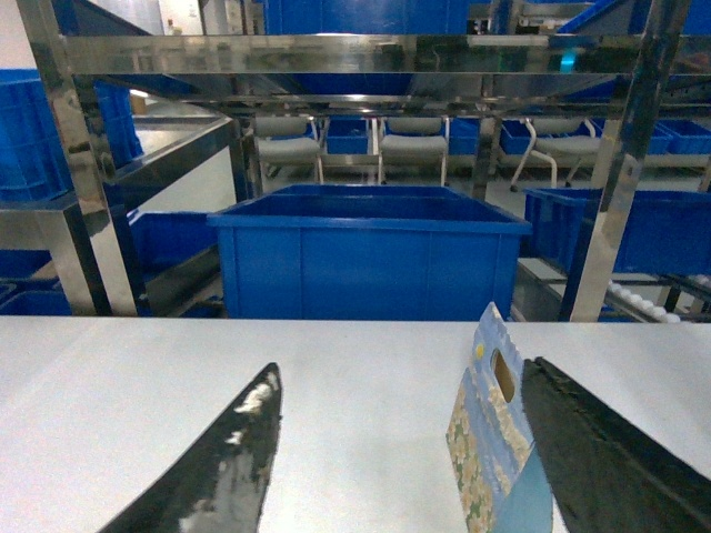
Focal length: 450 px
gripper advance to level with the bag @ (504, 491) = 4.2 inches
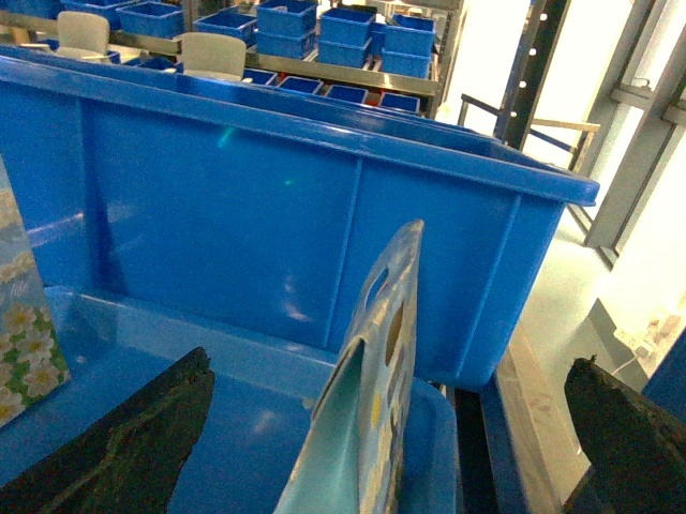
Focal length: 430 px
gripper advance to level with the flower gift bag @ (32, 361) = 4.5 inches
